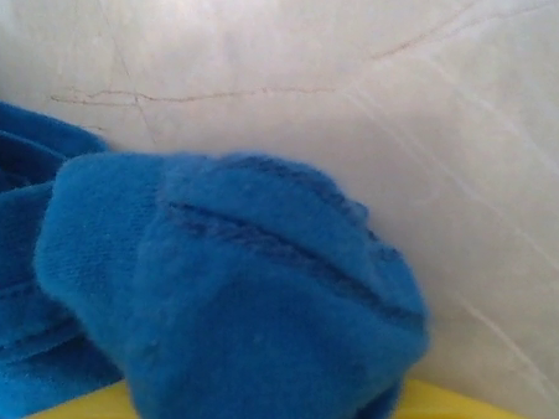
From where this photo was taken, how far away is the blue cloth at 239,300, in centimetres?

6 centimetres.

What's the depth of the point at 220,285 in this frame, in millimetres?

60 millimetres.

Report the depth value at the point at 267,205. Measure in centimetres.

7 centimetres.

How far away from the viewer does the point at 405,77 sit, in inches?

3 inches.

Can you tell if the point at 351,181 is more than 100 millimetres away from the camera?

No.

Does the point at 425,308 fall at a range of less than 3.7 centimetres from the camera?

No.

